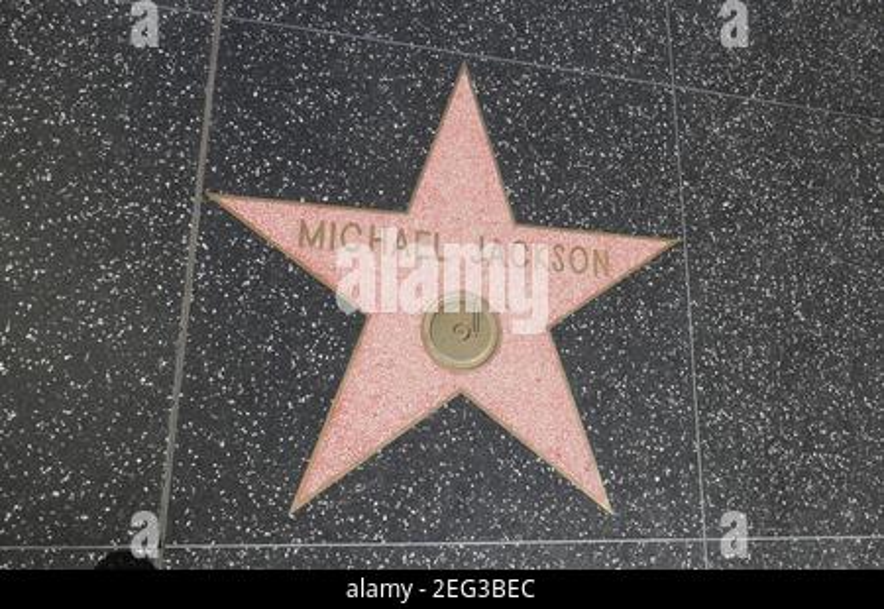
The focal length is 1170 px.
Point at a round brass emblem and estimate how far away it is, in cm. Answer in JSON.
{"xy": [460, 332], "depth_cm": 221.0}
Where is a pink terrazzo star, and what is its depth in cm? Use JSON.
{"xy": [397, 338], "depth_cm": 218.3}
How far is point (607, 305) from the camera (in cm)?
230.1
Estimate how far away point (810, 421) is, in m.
2.365
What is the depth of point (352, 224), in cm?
220.4
